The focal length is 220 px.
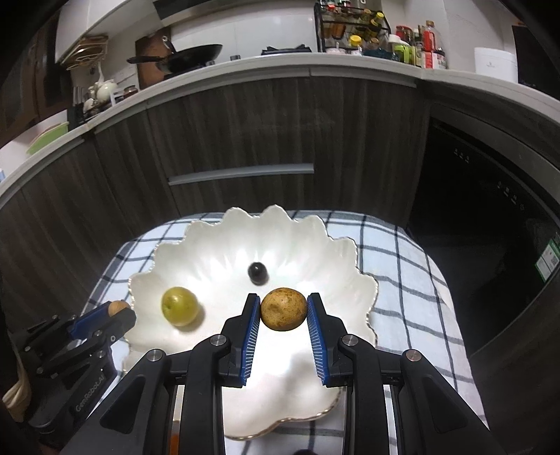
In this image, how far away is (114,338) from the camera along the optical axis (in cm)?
11.3

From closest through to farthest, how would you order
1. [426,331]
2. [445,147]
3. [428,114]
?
[426,331]
[445,147]
[428,114]

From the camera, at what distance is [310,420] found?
0.155 m

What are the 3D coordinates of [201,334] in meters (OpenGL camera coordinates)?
(-0.099, -0.113, -0.232)

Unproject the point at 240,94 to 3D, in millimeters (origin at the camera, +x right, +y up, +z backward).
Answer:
(-134, 466, -563)

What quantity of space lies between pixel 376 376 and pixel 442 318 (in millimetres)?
240

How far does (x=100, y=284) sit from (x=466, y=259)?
2.801ft

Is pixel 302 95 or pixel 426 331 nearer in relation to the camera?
pixel 426 331

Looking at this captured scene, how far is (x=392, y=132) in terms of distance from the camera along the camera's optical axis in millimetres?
602

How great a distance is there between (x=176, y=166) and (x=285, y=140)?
0.435 meters

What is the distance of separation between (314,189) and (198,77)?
575 mm

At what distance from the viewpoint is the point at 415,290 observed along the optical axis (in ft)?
0.817

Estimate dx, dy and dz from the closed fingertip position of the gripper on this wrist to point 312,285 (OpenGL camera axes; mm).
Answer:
(36, -18, -138)

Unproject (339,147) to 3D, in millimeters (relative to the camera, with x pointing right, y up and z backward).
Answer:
(192, 318, -669)

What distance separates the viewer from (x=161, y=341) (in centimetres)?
21.2

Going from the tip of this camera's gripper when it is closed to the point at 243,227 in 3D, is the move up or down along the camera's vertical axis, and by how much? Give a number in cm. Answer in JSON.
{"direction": "up", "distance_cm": 5.7}

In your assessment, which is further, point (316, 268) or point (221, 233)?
point (221, 233)

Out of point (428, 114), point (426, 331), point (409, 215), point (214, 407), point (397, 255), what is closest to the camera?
point (214, 407)

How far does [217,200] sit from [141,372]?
844mm

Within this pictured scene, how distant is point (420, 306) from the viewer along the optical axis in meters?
0.231

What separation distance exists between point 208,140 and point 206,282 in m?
0.583

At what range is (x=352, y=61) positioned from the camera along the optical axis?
1.456 feet

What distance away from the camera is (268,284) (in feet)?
0.930

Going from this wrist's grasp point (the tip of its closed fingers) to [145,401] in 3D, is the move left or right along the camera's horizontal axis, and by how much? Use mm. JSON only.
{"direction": "left", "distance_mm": 41}

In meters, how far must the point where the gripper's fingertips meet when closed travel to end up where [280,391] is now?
0.119

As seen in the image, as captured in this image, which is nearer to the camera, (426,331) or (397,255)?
(426,331)

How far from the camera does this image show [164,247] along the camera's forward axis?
0.272 meters
